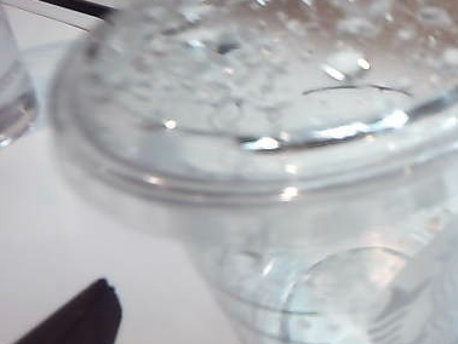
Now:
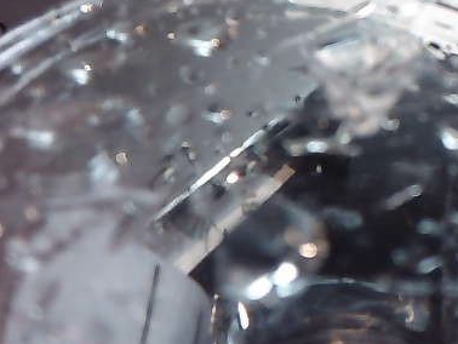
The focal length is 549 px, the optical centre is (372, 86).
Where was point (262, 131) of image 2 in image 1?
out of view
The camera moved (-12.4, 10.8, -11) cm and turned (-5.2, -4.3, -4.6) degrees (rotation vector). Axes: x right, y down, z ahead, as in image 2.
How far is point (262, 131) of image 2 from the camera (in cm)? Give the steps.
In image 1: out of view, so can't triangulate
Depth: about 21.1 cm
